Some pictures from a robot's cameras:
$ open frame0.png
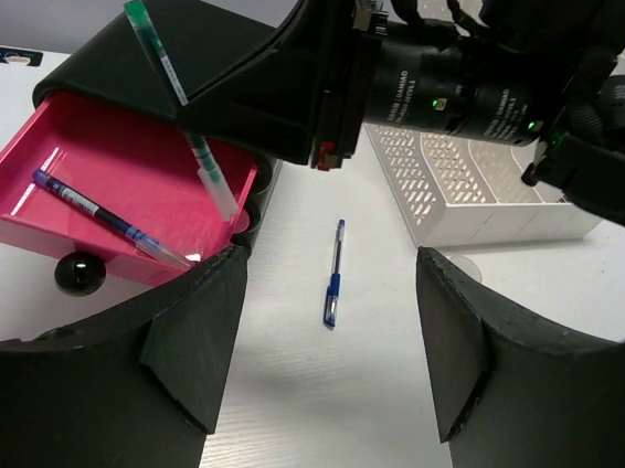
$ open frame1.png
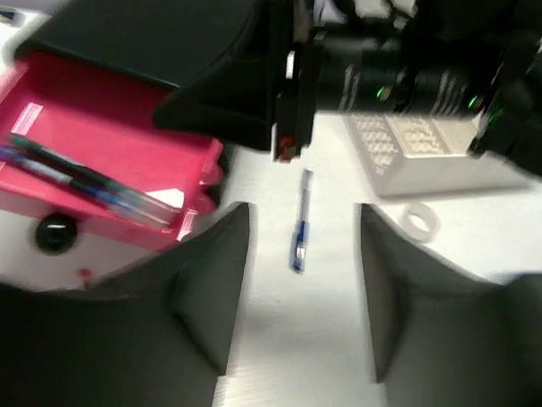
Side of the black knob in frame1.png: left.
